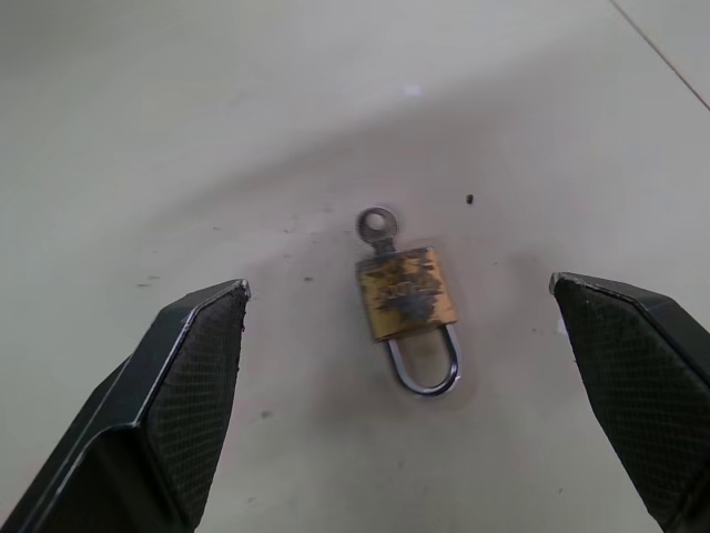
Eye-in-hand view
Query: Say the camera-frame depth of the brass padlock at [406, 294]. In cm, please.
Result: About 12.1 cm
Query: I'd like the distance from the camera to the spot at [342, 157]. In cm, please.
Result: About 14.5 cm
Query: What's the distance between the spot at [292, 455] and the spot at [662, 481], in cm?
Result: About 7.4 cm
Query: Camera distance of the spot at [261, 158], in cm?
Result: About 14.5 cm
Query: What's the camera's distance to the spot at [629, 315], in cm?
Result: About 7.3 cm
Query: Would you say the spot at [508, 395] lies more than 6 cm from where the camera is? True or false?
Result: True
